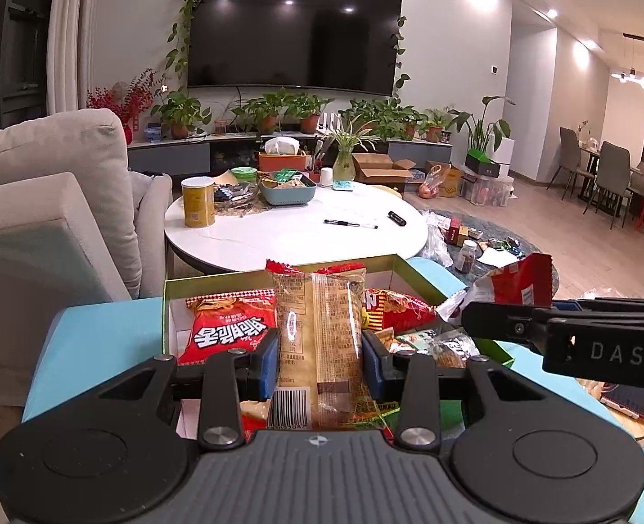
the round white table at (296, 232) depth estimate - 32.9 in
range to the yellow canister at (198, 202) - 31.3 in
farther from lens, the biscuit pack at (318, 340) or the surface at (533, 88) - the surface at (533, 88)
the large wall television at (293, 32) observed depth - 78.3 in
dist the biscuit pack at (318, 340) to the yellow canister at (198, 202) - 29.3 in
the surface at (214, 235) distance from viewpoint - 31.1 in
closest between the surface at (240, 261) and the surface at (245, 123) - the surface at (240, 261)
depth of the surface at (228, 337) - 10.2 in
